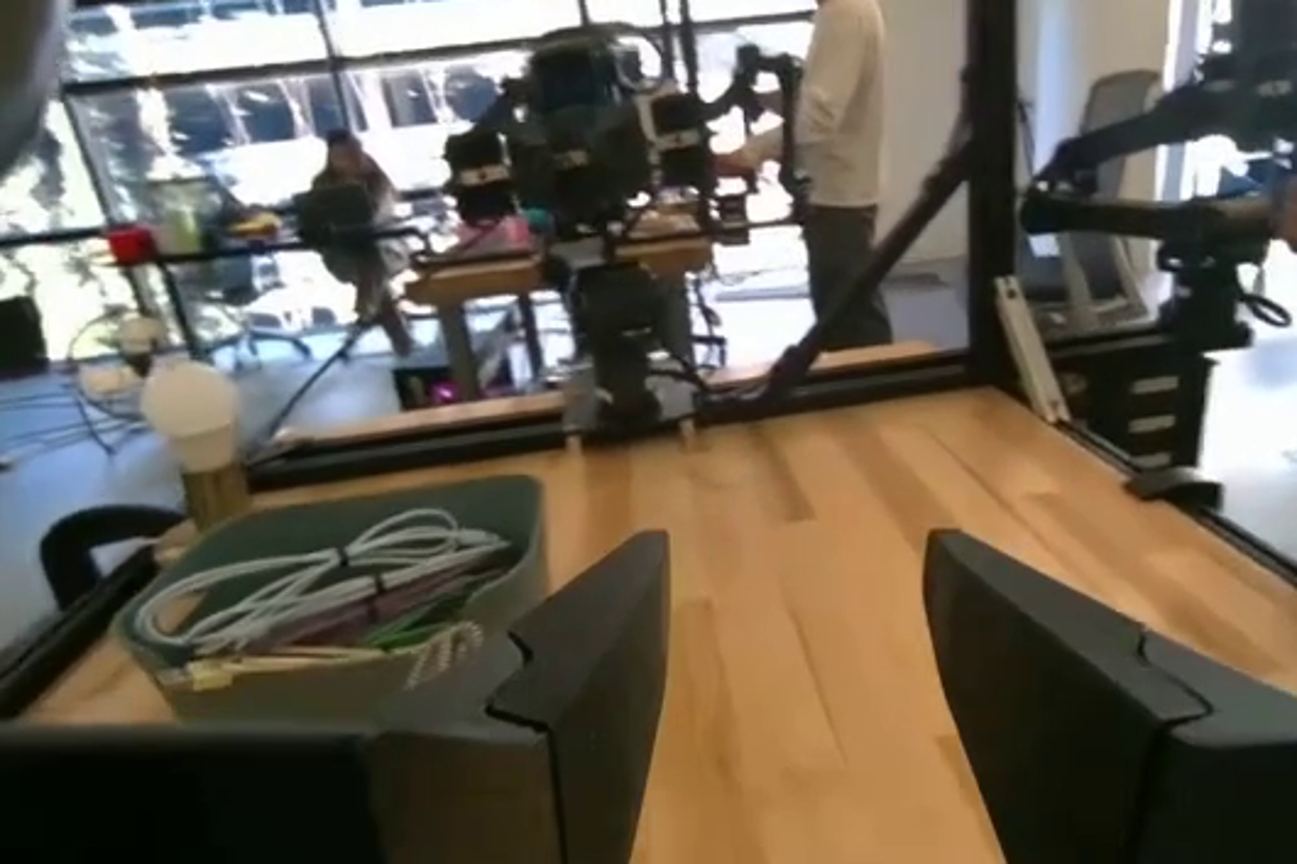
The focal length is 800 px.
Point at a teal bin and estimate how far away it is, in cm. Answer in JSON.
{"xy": [468, 529], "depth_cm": 50.3}
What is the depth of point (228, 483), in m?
0.584
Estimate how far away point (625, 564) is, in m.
0.094
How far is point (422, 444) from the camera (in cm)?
77.6
